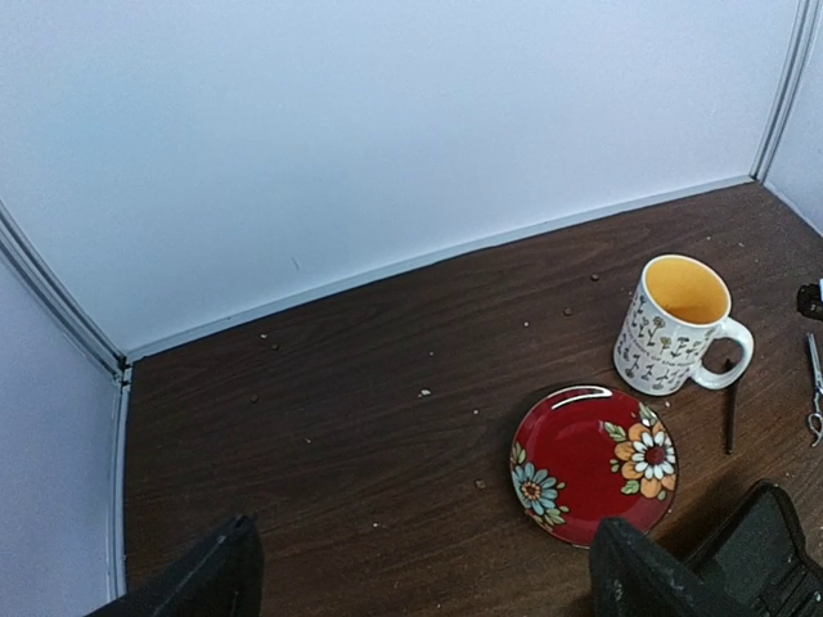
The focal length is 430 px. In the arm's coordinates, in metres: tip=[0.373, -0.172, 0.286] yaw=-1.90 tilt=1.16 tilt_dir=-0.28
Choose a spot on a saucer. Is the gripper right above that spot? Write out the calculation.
Saucer: pixel (594, 463)
Where the gripper would land: (460, 612)
Error right in the picture ≈ 0.126 m
Error up in the picture ≈ 0.122 m
Picture right, in the arm's axes = (cos(yaw), sin(yaw)) = (cos(-1.90), sin(-1.90)) = (-0.323, -0.946)
Picture up, in the arm's axes = (-sin(yaw), cos(yaw)) = (0.946, -0.323)
Move = error right × picture right + error up × picture up = 0.126 × (-0.323, -0.946) + 0.122 × (0.946, -0.323) = (0.075, -0.159) m
New position = tip + move = (0.373, -0.172) + (0.075, -0.159) = (0.448, -0.331) m
Distance to move = √(0.075² + (-0.159)²) = 0.176 m
Lined up (within 0.02 m)? 0.176 ≥ 0.02, so no
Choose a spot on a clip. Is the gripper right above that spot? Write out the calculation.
Clip: pixel (731, 411)
Where the gripper would land: (460, 612)
Error right in the picture ≈ 0.296 m
Error up in the picture ≈ 0.158 m
Picture right, in the arm's axes = (cos(yaw), sin(yaw)) = (cos(-1.90), sin(-1.90)) = (-0.323, -0.946)
Picture up, in the arm's axes = (-sin(yaw), cos(yaw)) = (0.946, -0.323)
Move = error right × picture right + error up × picture up = 0.296 × (-0.323, -0.946) + 0.158 × (0.946, -0.323) = (0.054, -0.331) m
New position = tip + move = (0.373, -0.172) + (0.054, -0.331) = (0.427, -0.503) m
Distance to move = √(0.054² + (-0.331)²) = 0.335 m
Lined up (within 0.02 m)? 0.335 ≥ 0.02, so no
